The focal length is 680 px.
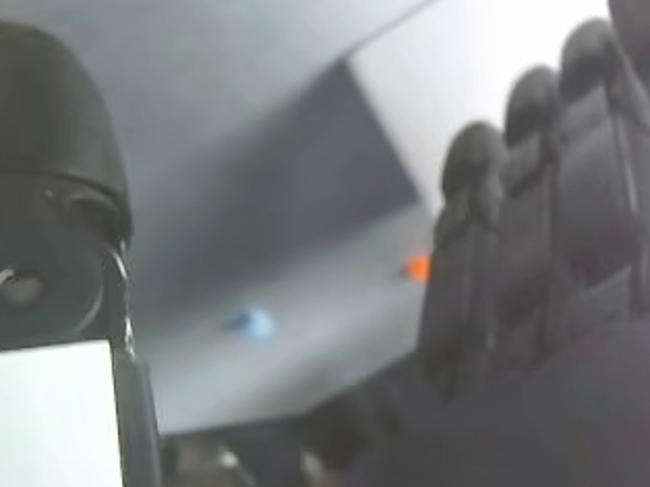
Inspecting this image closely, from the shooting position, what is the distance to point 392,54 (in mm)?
237

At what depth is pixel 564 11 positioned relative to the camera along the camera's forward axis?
0.709ft

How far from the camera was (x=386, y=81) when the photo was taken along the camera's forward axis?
0.772 ft

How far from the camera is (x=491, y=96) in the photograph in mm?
219
